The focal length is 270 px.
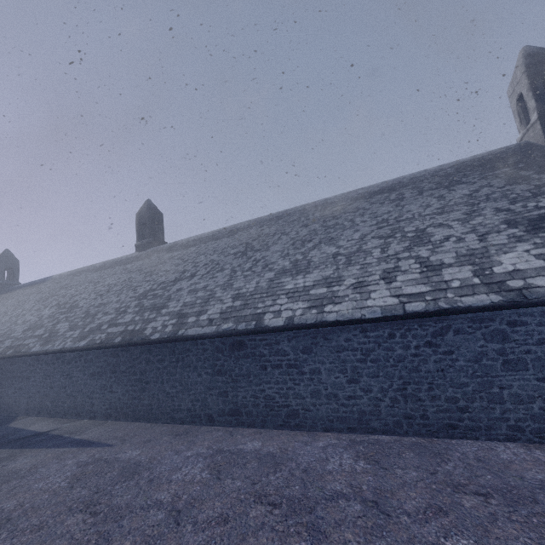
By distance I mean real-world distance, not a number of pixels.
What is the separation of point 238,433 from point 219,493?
2.76m

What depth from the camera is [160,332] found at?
9.98 metres

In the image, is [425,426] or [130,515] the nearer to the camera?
[130,515]

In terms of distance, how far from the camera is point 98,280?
60.8ft

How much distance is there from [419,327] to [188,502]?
6.07 meters

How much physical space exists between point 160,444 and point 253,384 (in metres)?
3.02

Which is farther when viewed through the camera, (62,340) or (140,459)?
(62,340)

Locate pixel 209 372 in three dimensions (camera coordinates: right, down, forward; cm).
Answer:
(-207, 326, 889)

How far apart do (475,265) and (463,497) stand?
16.7ft

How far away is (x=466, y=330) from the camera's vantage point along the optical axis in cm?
622

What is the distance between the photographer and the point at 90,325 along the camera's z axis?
12.8 metres

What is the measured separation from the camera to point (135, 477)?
6.08 metres

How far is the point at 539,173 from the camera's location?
913cm

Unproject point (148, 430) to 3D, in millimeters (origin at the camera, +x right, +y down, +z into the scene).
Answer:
(-4064, 5181, 8938)

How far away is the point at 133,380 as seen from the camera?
1021 cm

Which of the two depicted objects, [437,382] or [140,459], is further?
[140,459]

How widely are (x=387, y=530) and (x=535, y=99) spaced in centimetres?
1532

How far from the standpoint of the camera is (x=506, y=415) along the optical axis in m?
5.78

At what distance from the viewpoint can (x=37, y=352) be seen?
1255 centimetres

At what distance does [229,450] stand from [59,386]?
9759 mm

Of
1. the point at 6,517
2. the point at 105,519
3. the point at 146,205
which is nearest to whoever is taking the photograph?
the point at 105,519

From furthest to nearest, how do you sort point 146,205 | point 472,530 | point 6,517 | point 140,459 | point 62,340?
point 146,205, point 62,340, point 140,459, point 6,517, point 472,530

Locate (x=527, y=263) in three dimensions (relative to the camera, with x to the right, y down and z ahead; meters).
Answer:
(6.03, -0.21, 6.44)
